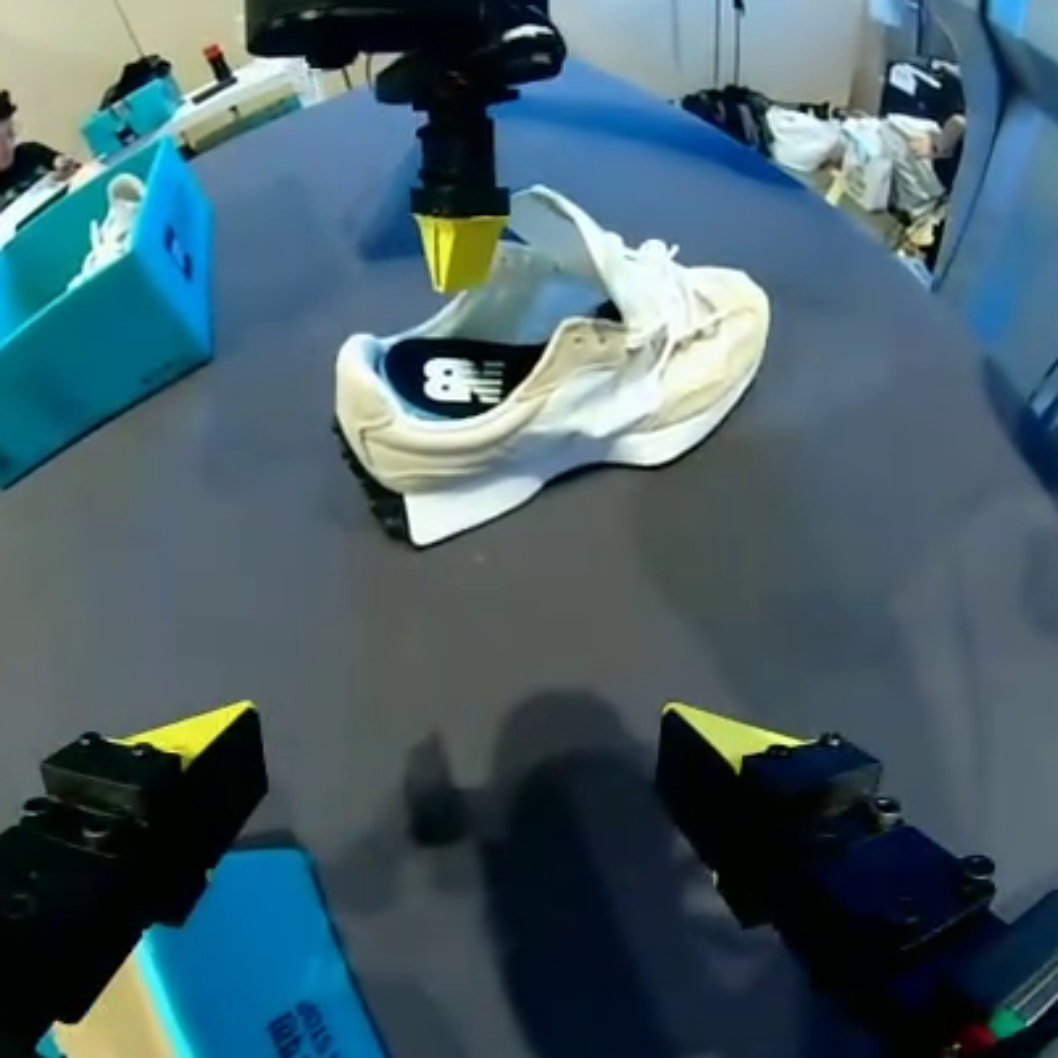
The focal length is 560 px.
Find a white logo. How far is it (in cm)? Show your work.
Location: (453, 377)
Edge pixels: (424, 378), (500, 383)
Apparent size = sqrt((500 - 424)**2 + (383 - 378)**2) = 76 px
Physical size ~ 4.1 cm
Depth = focal length * physical size / apparent size = 560 * 4.1 / 76 = 30.2 cm
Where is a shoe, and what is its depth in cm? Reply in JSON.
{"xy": [601, 351], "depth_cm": 25.5}
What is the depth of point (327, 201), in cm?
57.3
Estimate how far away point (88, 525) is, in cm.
40.0
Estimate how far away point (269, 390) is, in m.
0.43
